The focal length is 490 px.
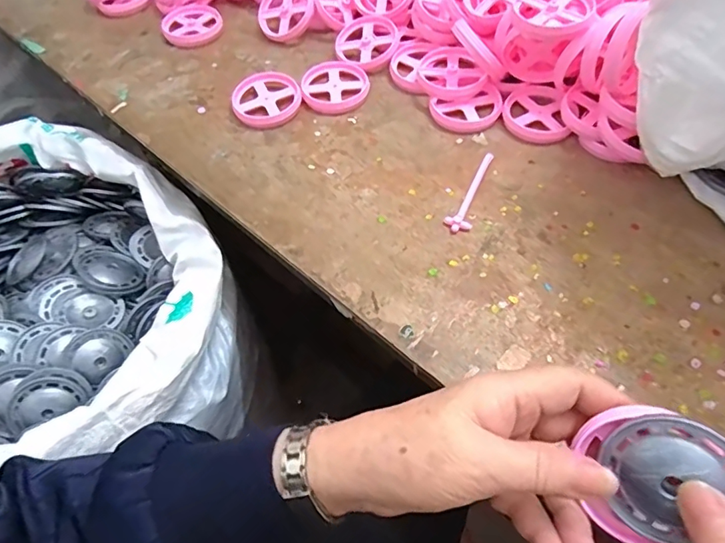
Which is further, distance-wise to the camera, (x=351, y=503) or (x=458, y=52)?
(x=458, y=52)

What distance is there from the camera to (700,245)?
362 mm

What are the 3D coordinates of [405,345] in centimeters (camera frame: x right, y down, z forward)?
(2.9, 5.0, 33.3)

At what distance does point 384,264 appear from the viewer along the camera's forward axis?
370 mm

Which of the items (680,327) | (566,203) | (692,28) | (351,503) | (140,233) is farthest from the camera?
(140,233)

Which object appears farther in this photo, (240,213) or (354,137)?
(354,137)

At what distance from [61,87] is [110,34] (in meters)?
0.286

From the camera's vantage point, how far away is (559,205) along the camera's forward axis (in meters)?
0.392

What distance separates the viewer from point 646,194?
0.391 meters

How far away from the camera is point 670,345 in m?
0.323

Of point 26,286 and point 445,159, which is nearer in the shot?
point 445,159

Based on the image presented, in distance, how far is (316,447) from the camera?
0.783 feet

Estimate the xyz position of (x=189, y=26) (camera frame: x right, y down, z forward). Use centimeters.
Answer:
(-19.2, -27.1, 54.8)

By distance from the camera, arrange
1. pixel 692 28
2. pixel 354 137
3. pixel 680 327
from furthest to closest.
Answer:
pixel 354 137 → pixel 680 327 → pixel 692 28

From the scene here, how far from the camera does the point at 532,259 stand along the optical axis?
1.204ft

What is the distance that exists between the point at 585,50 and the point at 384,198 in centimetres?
19.8

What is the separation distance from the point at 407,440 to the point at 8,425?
35.5cm

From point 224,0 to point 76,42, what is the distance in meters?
0.172

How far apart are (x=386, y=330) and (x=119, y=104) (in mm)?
361

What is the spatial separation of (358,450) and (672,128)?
11.65 inches

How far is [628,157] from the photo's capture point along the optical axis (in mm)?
391

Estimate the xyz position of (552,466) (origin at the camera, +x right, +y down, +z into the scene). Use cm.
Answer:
(8.2, 8.4, 21.3)

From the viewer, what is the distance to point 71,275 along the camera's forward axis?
1.598 ft
